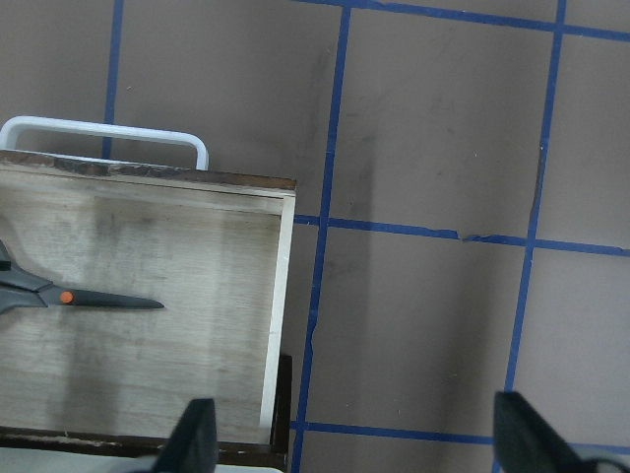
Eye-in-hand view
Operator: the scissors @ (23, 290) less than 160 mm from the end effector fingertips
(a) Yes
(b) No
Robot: (b)
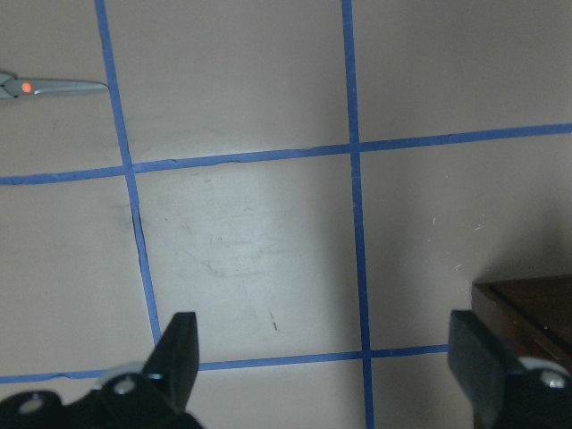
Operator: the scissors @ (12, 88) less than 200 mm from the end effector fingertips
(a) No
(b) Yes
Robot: (a)
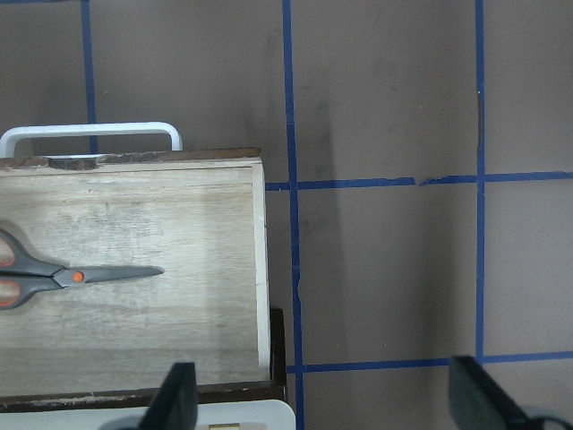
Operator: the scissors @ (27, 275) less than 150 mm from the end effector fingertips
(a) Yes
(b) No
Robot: (b)
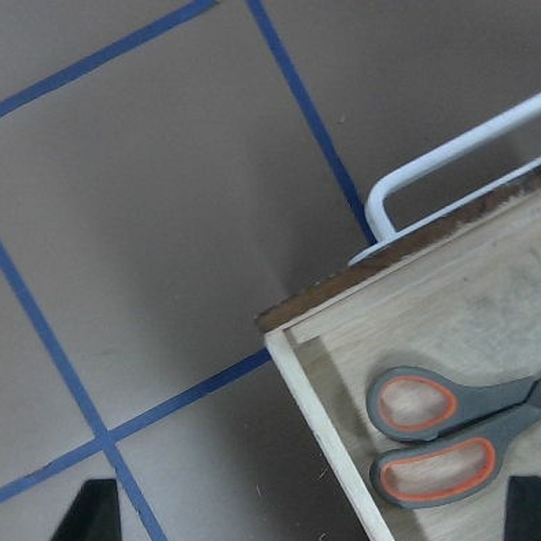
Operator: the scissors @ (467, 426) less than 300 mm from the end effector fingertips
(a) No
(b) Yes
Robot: (b)
